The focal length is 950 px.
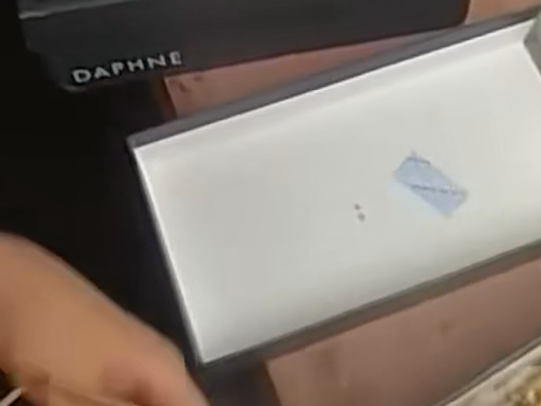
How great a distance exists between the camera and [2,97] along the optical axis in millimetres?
1580

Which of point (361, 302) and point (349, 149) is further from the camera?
point (349, 149)

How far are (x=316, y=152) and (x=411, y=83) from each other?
0.299 feet

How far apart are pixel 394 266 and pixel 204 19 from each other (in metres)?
0.207

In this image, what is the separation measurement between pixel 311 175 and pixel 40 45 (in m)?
0.193

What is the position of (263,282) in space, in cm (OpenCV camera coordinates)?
(-0.4, 4.8, 58.6)

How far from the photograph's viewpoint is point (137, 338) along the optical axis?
0.437 metres

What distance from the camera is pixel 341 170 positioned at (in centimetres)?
63.9

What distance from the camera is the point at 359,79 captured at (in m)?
0.662

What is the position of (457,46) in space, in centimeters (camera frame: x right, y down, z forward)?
(13.2, -11.1, 66.3)

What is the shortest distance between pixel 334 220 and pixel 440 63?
0.144 meters

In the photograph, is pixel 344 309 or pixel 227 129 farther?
pixel 227 129

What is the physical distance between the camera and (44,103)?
158.1 cm

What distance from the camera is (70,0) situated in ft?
1.966

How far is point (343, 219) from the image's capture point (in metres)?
0.623

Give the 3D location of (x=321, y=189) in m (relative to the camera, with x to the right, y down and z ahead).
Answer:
(0.035, -0.009, 0.633)

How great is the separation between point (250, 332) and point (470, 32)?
0.837ft

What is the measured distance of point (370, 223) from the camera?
2.039ft

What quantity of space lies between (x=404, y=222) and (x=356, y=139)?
0.070 meters

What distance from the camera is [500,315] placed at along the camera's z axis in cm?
60.2
